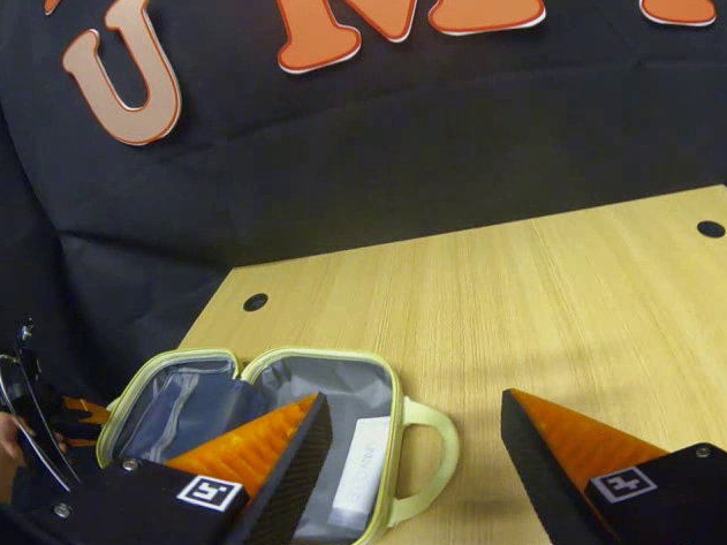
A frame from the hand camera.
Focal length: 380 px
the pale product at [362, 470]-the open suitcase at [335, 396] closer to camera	The pale product
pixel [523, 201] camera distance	56 centimetres
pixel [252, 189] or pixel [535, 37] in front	Pixel [535, 37]
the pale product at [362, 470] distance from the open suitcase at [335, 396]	13 centimetres
